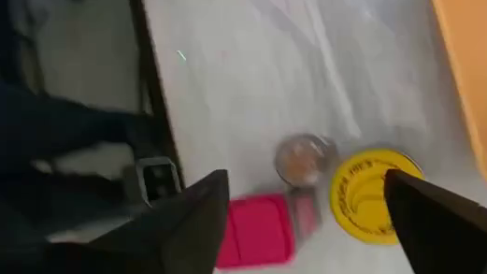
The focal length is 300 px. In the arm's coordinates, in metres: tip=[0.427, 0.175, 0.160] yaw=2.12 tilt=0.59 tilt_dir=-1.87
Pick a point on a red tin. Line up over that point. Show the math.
Red tin: pixel (255, 230)
Going straight down, the gripper lands at: (342, 172)
Offset right in the image ≈ -0.064 m
Offset up in the image ≈ -0.042 m
Image right, in the arm's axes = (cos(yaw), sin(yaw)) = (cos(2.12), sin(2.12)) = (-0.522, 0.853)
Image up, in the arm's axes = (-sin(yaw), cos(yaw)) = (-0.853, -0.522)
Move = offset right × image right + offset up × image up = -0.064 × (-0.522, 0.853) + (-0.042) × (-0.853, -0.522) = (0.069, -0.033) m
Goal = tip + move = (0.427, 0.175) + (0.069, -0.033) = (0.496, 0.142) m
Length of the move = √(0.069² + (-0.033)²) = 0.076 m
Lined up before moving (within 0.02 m)? 0.076 ≥ 0.02, so no
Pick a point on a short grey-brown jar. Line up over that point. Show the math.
Short grey-brown jar: pixel (302, 159)
Going straight down, the gripper lands at: (342, 172)
Offset right in the image ≈ -0.040 m
Offset up in the image ≈ 0.005 m
Image right, in the arm's axes = (cos(yaw), sin(yaw)) = (cos(2.12), sin(2.12)) = (-0.522, 0.853)
Image up, in the arm's axes = (-sin(yaw), cos(yaw)) = (-0.853, -0.522)
Move = offset right × image right + offset up × image up = -0.040 × (-0.522, 0.853) + 0.005 × (-0.853, -0.522) = (0.017, -0.037) m
Goal = tip + move = (0.427, 0.175) + (0.017, -0.037) = (0.444, 0.138) m
Length of the move = √(0.017² + (-0.037)²) = 0.041 m
Lined up before moving (within 0.02 m)? 0.041 ≥ 0.02, so no
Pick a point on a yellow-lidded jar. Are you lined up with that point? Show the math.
Yellow-lidded jar: pixel (367, 195)
Going straight down, the gripper lands at: (342, 172)
Offset right in the image ≈ 0.012 m
Offset up in the image ≈ -0.011 m
Image right, in the arm's axes = (cos(yaw), sin(yaw)) = (cos(2.12), sin(2.12)) = (-0.522, 0.853)
Image up, in the arm's axes = (-sin(yaw), cos(yaw)) = (-0.853, -0.522)
Move = offset right × image right + offset up × image up = 0.012 × (-0.522, 0.853) + (-0.011) × (-0.853, -0.522) = (0.003, 0.016) m
Goal = tip + move = (0.427, 0.175) + (0.003, 0.016) = (0.430, 0.191) m
Length of the move = √(0.003² + 0.016²) = 0.016 m
Lined up (within 0.02 m)? 0.016 < 0.02, so yes
